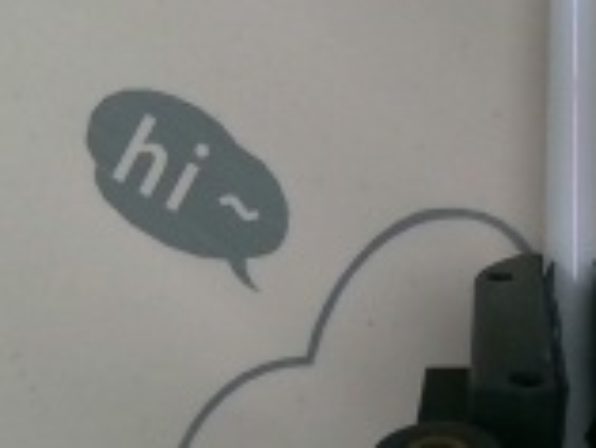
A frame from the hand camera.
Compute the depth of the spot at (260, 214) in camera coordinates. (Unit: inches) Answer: The camera is 4.7in from the spot at (260, 214).
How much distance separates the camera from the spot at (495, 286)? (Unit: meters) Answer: Its depth is about 0.093m.
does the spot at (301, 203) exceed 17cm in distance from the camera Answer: No
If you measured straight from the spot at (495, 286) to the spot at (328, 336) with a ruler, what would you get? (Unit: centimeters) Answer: Somewhere around 2.9cm.
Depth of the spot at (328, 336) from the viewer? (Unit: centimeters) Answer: Close to 11.4cm.
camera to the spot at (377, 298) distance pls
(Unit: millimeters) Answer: The depth is 113mm.
